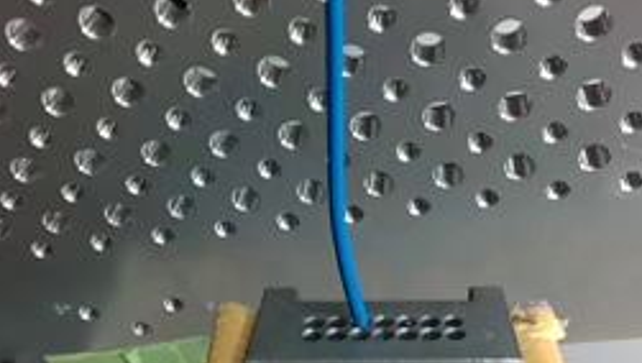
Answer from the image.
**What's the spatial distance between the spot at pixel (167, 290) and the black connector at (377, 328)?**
approximately 15.2 cm

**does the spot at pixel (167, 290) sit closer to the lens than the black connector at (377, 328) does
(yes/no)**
no

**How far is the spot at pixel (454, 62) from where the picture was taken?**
approximately 19.5 cm

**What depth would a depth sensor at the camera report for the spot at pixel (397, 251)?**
approximately 23.6 cm

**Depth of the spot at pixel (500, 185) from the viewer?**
approximately 21.6 cm

